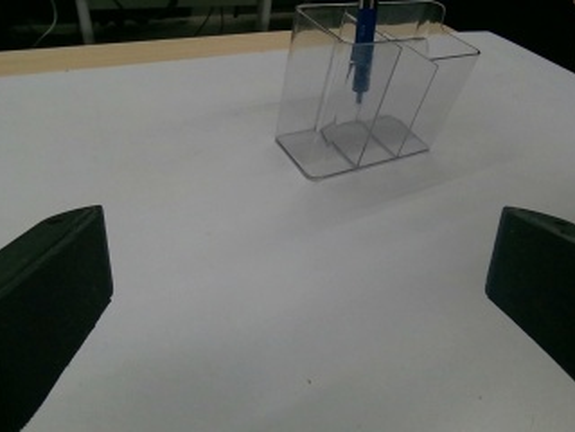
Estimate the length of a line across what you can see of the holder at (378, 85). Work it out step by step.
Actual size ≈ 13.4 cm
Edge pixels: (283, 90), (460, 90)
Apparent size = 460 - 283 = 177 px
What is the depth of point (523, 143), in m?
0.366
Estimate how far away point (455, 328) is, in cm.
21.4
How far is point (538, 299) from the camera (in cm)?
8.4
